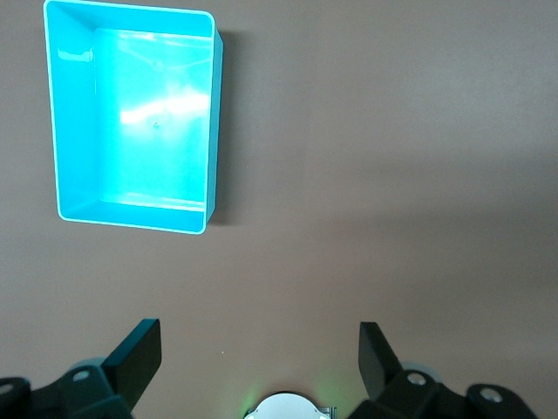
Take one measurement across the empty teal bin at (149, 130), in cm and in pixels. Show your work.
True size ~ 25.7 cm
Opposite edges: (52, 112), (219, 121)
Apparent size = sqrt((219 - 52)**2 + (121 - 112)**2) = 167 px
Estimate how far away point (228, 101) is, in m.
0.588
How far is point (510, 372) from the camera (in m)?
0.685
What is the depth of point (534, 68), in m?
0.556
